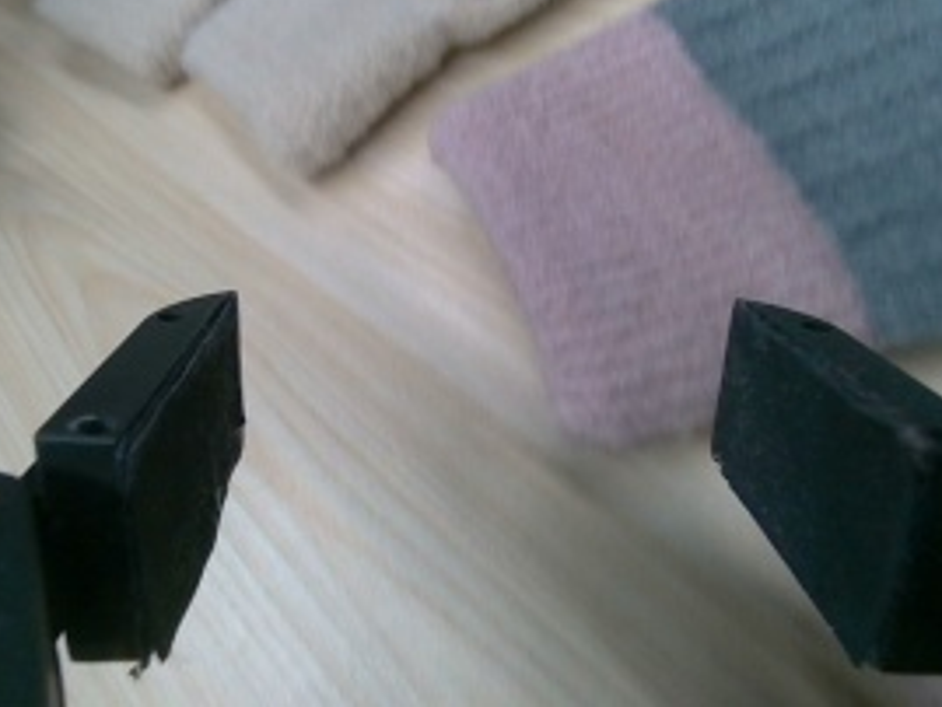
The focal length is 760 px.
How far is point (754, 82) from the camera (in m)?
0.14
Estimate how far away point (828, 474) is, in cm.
7.5
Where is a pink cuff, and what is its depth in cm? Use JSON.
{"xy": [618, 243], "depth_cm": 13.2}
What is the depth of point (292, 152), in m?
0.19
